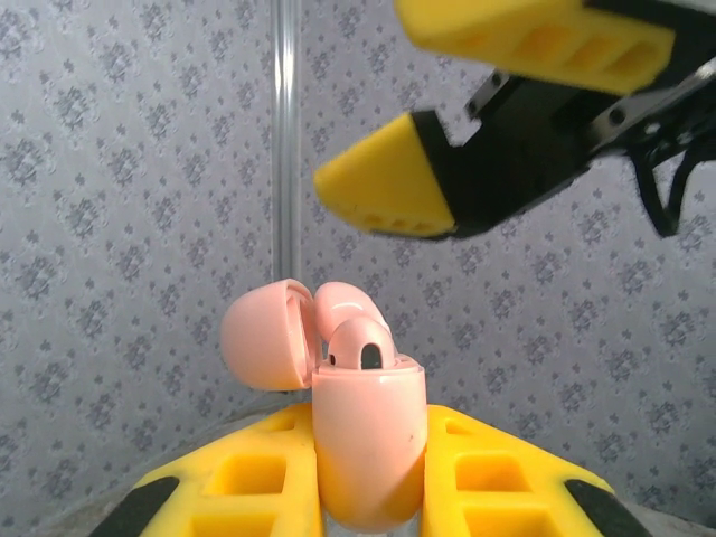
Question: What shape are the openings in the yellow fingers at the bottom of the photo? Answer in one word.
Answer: Rectangular

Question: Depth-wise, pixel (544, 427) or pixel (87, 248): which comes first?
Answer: Pixel (87, 248)

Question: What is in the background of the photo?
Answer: The background is a grey wall covering with a small floral pattern and a shiny vertical metal strip.

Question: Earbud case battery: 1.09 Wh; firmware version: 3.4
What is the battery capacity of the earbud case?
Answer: The earbud case's battery capacity is 1.09 Wh.

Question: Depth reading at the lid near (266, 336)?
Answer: ~7.5 centimeters

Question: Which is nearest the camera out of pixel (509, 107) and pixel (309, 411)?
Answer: Pixel (309, 411)

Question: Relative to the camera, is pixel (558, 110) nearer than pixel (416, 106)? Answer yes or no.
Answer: Yes

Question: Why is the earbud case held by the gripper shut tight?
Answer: The earbud case isn't shut; its lid is open.

